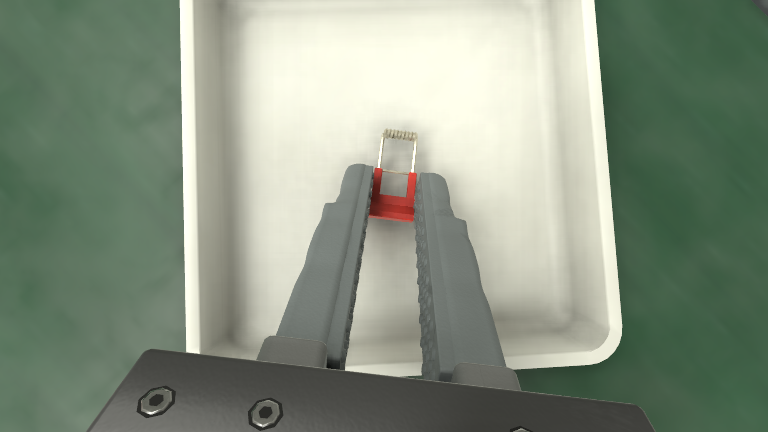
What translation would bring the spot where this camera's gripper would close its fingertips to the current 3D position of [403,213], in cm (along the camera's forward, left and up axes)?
(-0.3, -0.4, -1.2)

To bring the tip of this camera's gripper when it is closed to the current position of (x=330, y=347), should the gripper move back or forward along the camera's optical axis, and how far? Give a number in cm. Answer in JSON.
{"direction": "back", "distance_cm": 8.9}

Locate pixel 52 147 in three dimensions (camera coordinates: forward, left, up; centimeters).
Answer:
(18.6, 15.9, 3.3)

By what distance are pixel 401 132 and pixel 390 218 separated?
0.039 meters

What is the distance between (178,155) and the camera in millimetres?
187

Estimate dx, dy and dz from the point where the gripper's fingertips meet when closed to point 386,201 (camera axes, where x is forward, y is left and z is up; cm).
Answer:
(0.1, 0.3, -0.7)

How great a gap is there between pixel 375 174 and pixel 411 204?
2.1 centimetres

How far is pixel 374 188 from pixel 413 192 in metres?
0.017

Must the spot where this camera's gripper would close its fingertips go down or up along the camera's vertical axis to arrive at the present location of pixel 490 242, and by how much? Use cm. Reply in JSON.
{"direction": "down", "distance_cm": 2.6}

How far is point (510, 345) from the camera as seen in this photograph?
16.6 cm

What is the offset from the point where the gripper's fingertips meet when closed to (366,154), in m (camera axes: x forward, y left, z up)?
(0.020, 0.013, 0.017)

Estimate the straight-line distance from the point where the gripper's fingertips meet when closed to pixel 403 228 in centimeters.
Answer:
2.7

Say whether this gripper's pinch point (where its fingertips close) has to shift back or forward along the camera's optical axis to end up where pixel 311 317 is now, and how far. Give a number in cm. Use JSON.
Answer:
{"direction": "back", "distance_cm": 8.4}

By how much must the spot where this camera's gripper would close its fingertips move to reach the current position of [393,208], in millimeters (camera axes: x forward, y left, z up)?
(-1, 0, -10)

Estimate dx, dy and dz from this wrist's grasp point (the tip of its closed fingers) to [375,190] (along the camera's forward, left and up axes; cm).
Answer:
(0.2, 0.8, -0.2)

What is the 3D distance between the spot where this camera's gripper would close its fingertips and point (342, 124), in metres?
0.045

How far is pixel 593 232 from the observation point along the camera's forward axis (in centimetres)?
16.5

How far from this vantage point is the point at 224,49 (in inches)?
7.25

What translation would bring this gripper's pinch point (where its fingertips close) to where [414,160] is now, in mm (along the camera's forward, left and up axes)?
(6, -9, 12)

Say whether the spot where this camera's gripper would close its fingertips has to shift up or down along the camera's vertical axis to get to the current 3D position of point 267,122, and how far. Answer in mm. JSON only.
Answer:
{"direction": "up", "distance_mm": 32}
